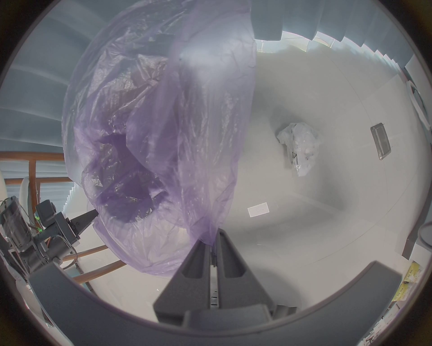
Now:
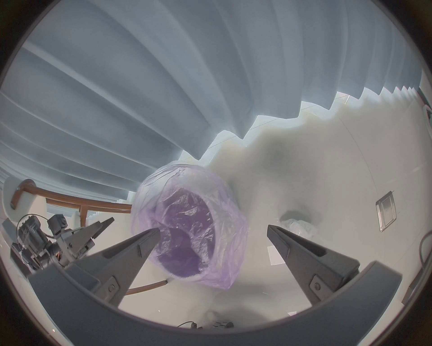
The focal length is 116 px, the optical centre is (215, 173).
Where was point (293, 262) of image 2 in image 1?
on the gripper
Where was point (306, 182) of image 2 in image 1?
[298, 95]
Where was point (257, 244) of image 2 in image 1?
[251, 170]
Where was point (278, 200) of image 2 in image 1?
[269, 113]
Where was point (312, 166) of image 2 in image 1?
[301, 81]
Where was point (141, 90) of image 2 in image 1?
out of view
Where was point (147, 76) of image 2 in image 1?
out of view
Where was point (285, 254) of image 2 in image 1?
on the gripper
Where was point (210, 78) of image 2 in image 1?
out of view
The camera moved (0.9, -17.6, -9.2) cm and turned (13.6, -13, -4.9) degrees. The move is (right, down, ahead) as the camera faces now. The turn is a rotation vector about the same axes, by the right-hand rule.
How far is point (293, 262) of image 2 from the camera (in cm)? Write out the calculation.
Match in image 1: it moves with the camera, so can't triangulate
Depth ≈ 5.6 cm
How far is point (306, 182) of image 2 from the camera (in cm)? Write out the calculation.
Match in image 1: (298, 95)
Lens distortion: too large to triangulate
Depth ≈ 32.8 cm
